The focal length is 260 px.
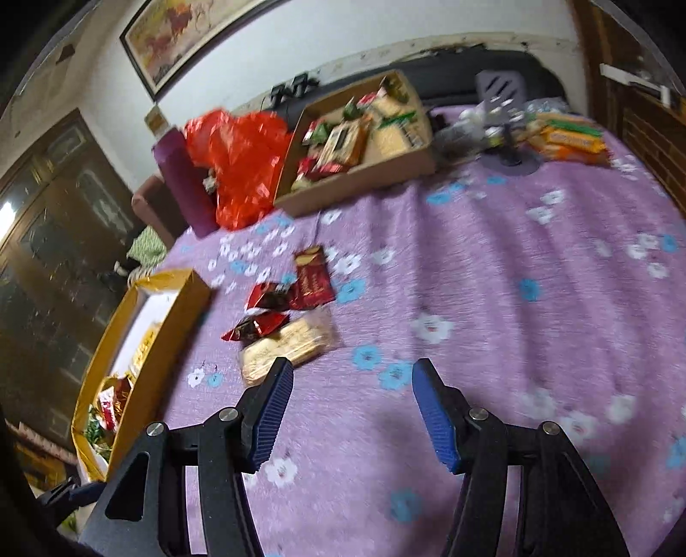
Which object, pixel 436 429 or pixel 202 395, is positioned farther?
pixel 202 395

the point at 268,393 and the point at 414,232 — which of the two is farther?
the point at 414,232

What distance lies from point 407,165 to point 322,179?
9.8 cm

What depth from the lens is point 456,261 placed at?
0.200m

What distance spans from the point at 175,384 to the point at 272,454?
16.2cm

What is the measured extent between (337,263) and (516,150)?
29.1cm

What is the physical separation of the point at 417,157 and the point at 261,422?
269 mm

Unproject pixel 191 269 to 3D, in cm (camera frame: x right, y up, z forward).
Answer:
(-20.1, 3.2, 29.4)

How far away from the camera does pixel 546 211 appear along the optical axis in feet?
0.628

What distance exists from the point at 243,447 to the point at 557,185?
13.17 inches

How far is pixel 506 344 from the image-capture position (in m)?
0.143

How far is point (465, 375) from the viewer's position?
147 mm

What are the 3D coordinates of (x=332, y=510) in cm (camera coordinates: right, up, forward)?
(-1.0, -13.1, 12.1)

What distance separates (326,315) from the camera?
8.61 inches

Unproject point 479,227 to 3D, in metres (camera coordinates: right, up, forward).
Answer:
(0.116, 0.060, 0.210)

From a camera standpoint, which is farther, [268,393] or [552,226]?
[552,226]

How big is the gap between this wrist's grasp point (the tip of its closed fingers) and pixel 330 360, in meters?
0.066

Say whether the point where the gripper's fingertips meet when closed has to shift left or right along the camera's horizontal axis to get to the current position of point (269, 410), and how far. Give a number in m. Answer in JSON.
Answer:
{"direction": "left", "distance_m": 0.028}

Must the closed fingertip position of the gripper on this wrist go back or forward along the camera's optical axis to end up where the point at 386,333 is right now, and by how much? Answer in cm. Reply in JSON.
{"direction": "forward", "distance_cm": 5.8}

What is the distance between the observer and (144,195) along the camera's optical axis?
0.983 metres

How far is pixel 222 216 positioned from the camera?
1.281 ft

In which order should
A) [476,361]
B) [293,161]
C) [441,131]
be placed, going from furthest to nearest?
[293,161], [441,131], [476,361]

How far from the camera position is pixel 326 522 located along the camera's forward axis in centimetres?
11.6

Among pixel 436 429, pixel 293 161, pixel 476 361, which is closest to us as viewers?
pixel 436 429

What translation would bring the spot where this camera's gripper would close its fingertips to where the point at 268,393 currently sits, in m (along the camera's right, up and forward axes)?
(-0.030, 0.001, -0.042)

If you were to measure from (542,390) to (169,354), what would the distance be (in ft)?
1.124

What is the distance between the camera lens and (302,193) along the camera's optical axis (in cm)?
29.2
